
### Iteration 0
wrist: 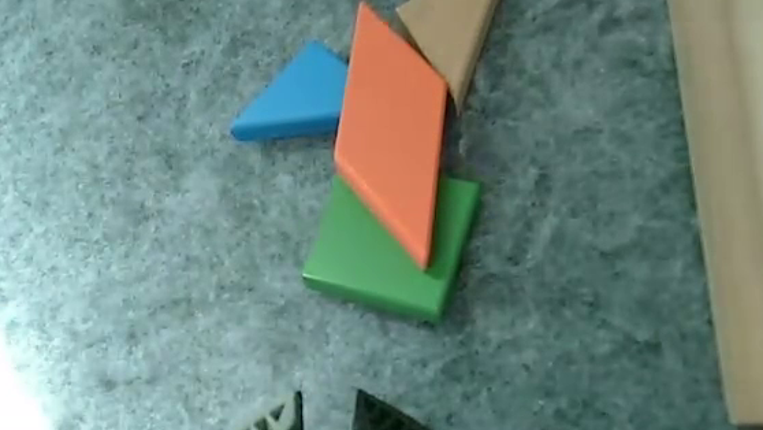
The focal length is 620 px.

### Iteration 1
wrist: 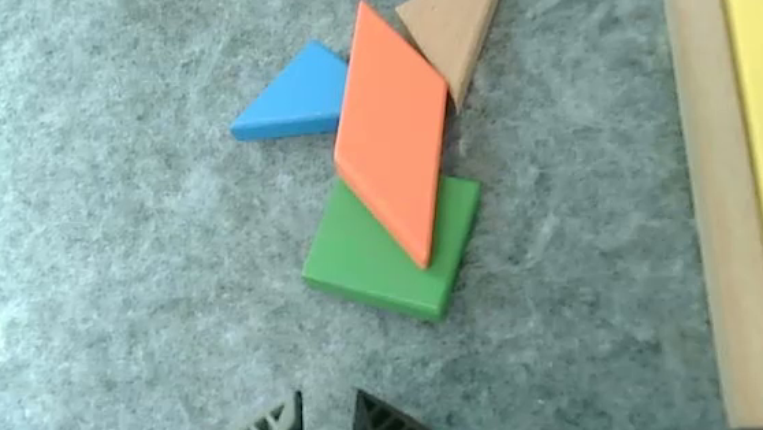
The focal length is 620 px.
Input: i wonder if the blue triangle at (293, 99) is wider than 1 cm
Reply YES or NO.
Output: YES
